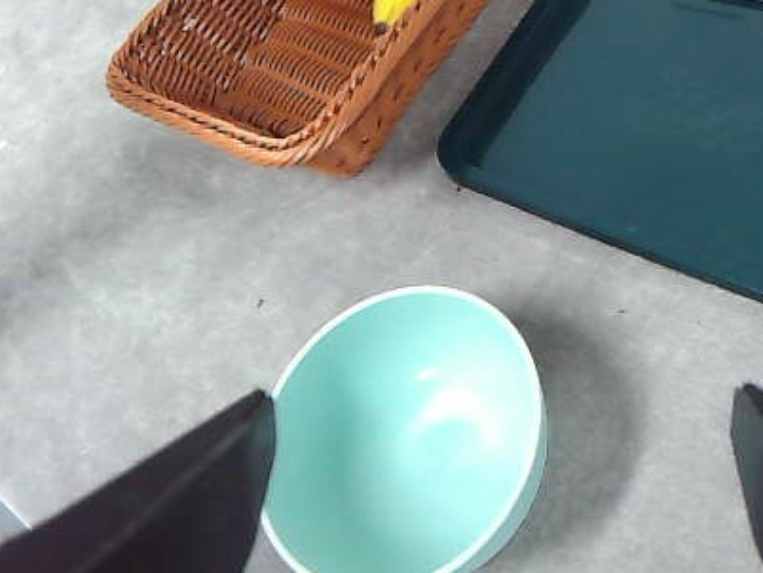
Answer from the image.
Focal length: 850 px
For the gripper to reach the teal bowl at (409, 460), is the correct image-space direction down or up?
Down
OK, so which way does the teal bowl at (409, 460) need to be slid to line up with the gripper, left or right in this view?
Right
